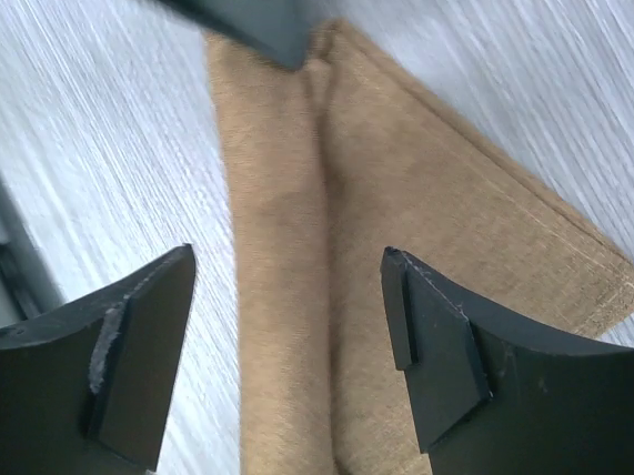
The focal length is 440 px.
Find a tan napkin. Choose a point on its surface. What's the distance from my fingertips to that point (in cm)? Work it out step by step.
Where the fingertips would meet: at (288, 261), depth ≈ 14.9 cm
Tan napkin: at (351, 164), depth ≈ 22.0 cm
Ahead = object depth − fingertip depth = 22.0 − 14.9 = 7.1 cm
Right of the fingertips ≈ 3.0 cm
Down from the fingertips ≈ -4.0 cm
Straight-line distance = √(ahead² + right² + down²) = √(7.1² + 3.0² + (-4.0)²) = 8.7 cm
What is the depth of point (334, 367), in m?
0.233
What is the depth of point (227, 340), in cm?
24.7
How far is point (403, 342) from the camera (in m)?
0.133
